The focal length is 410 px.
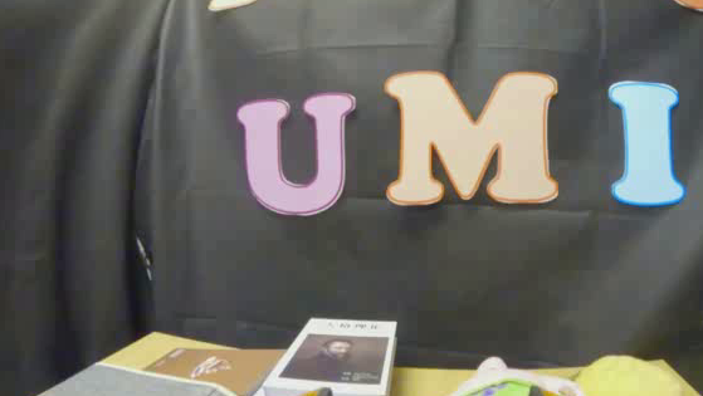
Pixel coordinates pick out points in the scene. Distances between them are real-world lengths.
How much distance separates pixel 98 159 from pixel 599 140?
1.290 meters

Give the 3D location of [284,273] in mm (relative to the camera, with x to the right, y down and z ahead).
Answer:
(-167, 205, 984)

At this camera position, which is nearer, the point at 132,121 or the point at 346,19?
the point at 346,19

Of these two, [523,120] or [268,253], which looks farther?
[268,253]

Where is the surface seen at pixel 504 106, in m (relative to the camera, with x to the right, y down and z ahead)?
(0.316, -0.232, 0.817)

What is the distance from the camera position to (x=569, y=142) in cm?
78.0

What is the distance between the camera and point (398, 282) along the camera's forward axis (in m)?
0.903

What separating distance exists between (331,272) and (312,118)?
1.341ft

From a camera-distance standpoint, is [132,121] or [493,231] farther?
[132,121]

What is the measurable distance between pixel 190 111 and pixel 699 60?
4.242 ft

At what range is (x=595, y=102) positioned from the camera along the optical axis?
2.488 feet

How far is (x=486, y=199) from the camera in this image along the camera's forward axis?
838mm

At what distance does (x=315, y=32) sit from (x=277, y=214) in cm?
51.2

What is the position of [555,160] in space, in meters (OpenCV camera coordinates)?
(0.423, -0.100, 0.792)

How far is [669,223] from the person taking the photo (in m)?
0.711

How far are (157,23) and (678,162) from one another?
1.495 m

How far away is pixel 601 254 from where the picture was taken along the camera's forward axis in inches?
30.13

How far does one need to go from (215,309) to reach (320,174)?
0.513m

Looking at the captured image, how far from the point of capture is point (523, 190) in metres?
0.814

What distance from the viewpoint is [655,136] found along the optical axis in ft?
2.356

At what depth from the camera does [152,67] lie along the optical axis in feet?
3.629
